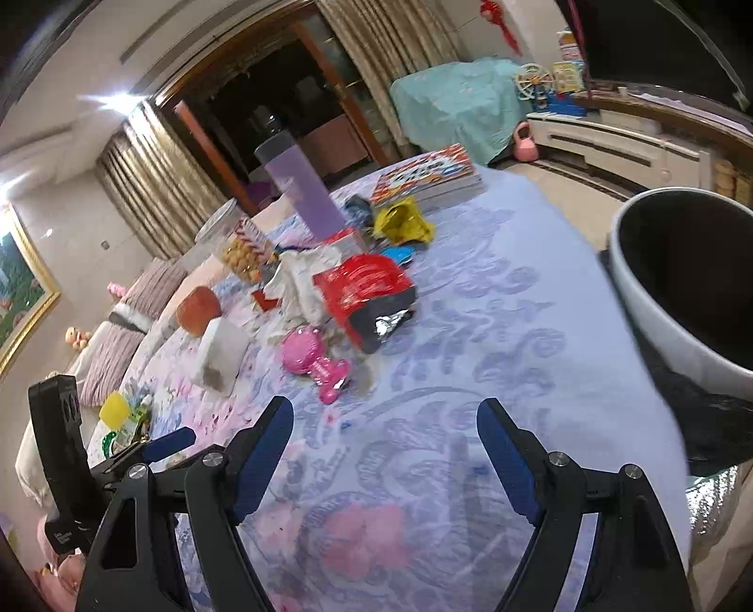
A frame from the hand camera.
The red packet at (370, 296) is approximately 5.9cm in width.
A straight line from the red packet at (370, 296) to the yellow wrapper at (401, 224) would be 14.0cm long.
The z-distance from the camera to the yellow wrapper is 29.6cm.
